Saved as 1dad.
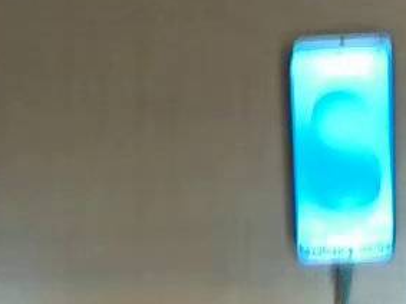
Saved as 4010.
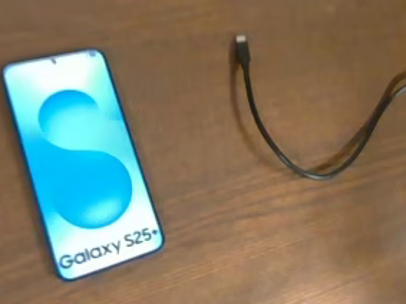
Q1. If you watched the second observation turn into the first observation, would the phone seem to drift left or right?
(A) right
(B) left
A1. A

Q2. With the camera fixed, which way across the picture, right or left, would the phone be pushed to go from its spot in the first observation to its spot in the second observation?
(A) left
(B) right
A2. A

